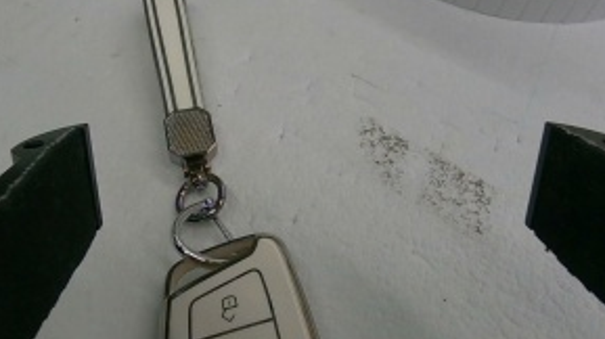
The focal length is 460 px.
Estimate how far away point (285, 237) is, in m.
0.14
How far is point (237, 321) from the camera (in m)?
0.11
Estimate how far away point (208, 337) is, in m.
0.11
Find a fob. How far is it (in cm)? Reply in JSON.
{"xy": [237, 319], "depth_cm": 10.9}
